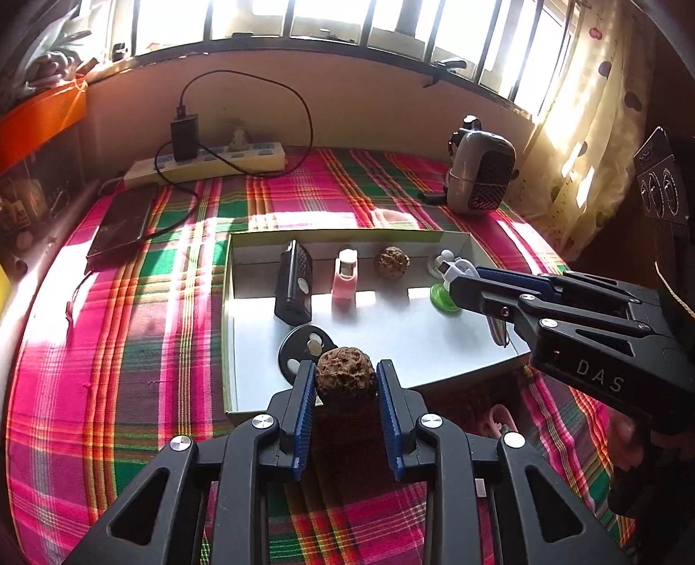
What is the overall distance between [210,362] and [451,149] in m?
0.441

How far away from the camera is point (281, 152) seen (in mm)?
379

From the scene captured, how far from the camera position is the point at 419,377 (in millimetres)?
187

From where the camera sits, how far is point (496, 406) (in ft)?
0.523

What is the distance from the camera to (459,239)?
0.279 meters

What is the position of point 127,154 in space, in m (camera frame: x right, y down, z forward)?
(-0.407, -0.247, 0.351)

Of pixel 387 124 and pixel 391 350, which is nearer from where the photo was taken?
pixel 391 350

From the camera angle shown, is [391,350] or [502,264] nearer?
[391,350]

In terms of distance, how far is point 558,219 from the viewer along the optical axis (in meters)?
0.665

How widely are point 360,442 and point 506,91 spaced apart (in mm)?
811

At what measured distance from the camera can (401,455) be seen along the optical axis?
0.219ft

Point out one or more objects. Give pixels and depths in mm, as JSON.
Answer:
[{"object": "plaid cloth", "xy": [121, 352], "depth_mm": 152}, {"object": "brown walnut", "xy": [343, 380], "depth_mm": 103}, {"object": "open box", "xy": [327, 238], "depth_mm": 237}, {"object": "power strip", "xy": [206, 162], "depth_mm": 334}, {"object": "dark tablet", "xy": [121, 225], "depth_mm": 231}]

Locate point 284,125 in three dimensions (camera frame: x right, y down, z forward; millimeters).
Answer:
(-114, -292, 445)

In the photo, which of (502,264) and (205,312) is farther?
(502,264)

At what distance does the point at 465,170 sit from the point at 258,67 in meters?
0.378

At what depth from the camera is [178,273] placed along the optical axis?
0.705ft

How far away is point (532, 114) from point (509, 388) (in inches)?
30.60

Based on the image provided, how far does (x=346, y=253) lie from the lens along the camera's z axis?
0.231 metres
